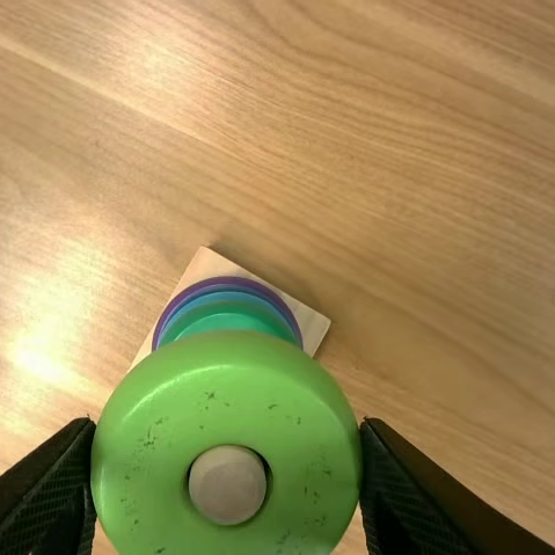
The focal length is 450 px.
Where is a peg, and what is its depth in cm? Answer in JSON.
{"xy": [226, 486], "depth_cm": 8.0}
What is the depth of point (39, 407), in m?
0.27
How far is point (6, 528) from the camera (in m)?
0.06
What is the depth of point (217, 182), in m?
0.26
